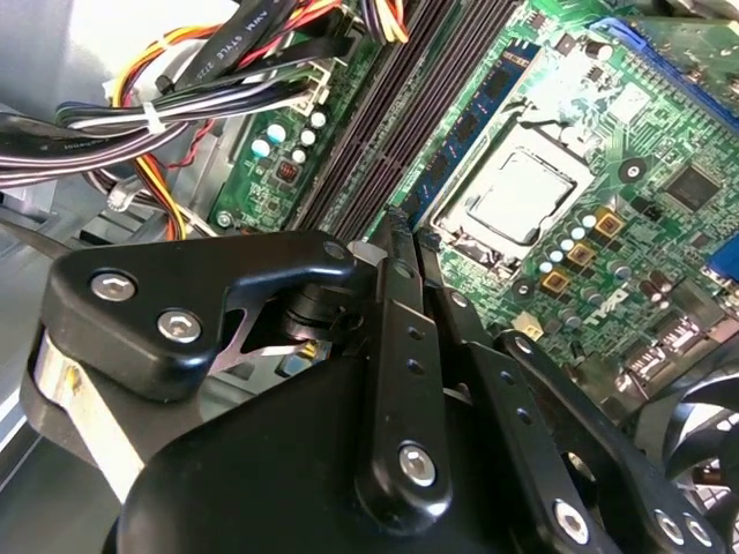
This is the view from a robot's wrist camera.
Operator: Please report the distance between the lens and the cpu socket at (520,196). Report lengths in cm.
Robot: The cpu socket at (520,196) sits about 20.5 cm away.
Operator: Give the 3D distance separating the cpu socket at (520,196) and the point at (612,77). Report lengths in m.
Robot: That's roughly 0.058 m.
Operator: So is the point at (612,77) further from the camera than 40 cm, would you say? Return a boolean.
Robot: false
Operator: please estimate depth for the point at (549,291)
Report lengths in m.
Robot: The camera is 0.236 m from the point at (549,291).
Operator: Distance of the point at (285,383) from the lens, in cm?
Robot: Roughly 7.6 cm.
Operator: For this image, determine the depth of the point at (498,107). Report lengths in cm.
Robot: About 18.9 cm from the camera.
